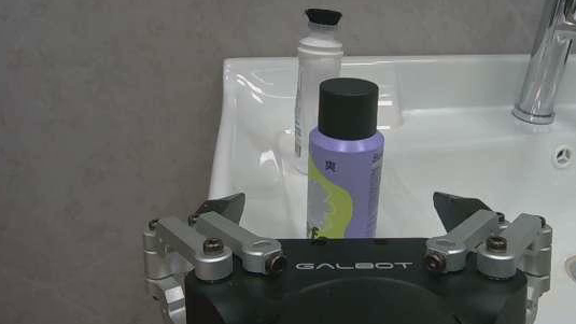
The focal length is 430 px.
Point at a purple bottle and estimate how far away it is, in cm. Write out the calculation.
Pixel: (345, 164)
Edge pixels: (308, 157), (382, 159)
Apparent span = √((382 - 308)² + (159 - 157)²) = 74 px
Physical span ≈ 4.2 cm
Distance = focal length · physical span / apparent span = 430 · 4.2 / 74 = 24.4 cm
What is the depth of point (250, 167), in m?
0.351
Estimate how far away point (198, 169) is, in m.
0.566
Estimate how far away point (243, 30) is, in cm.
51.6
